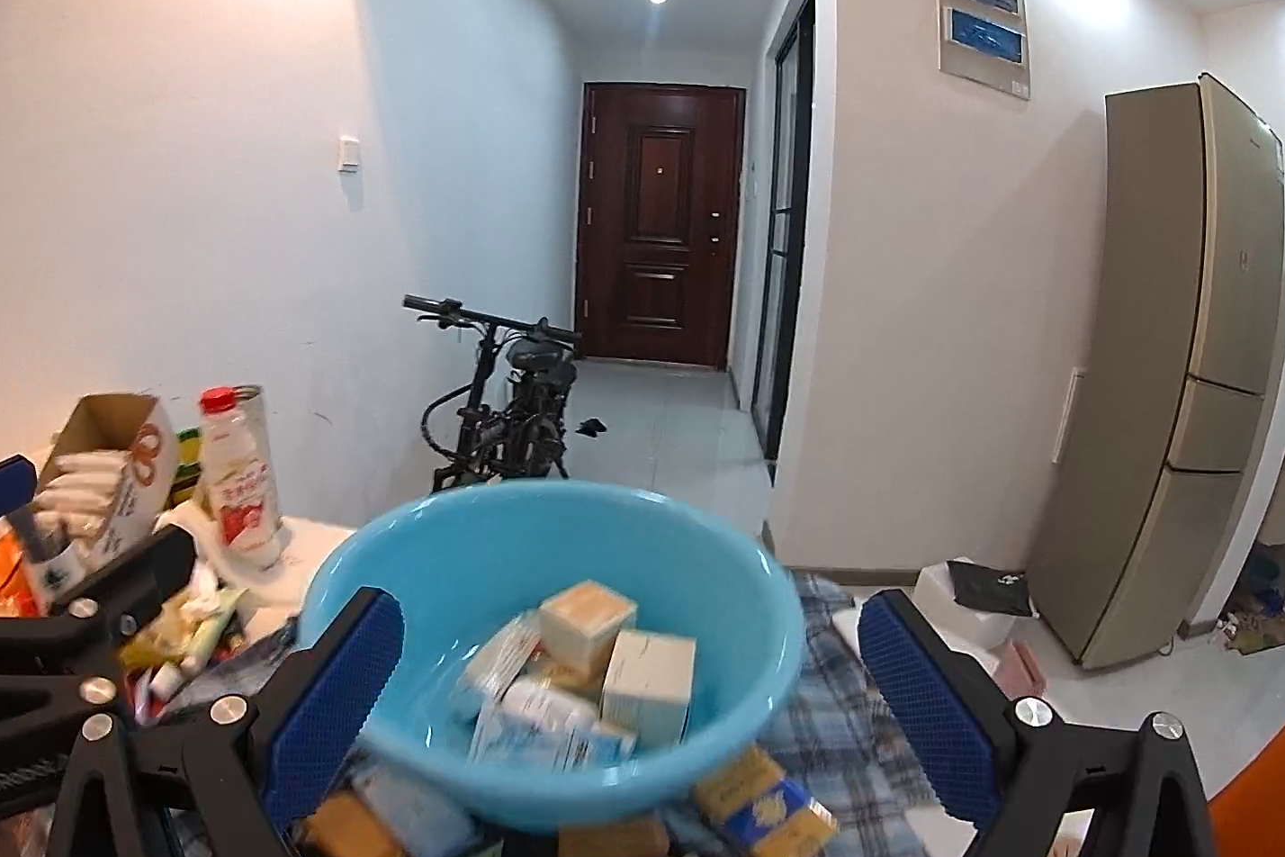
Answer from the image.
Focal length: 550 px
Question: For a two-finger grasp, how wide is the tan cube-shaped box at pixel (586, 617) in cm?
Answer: The width across the tan cube-shaped box at pixel (586, 617) works out to 5.7 cm.

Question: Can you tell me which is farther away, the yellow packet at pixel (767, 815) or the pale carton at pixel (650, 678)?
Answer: Of the yellow packet at pixel (767, 815) and the pale carton at pixel (650, 678), the one sitting further away is the pale carton.

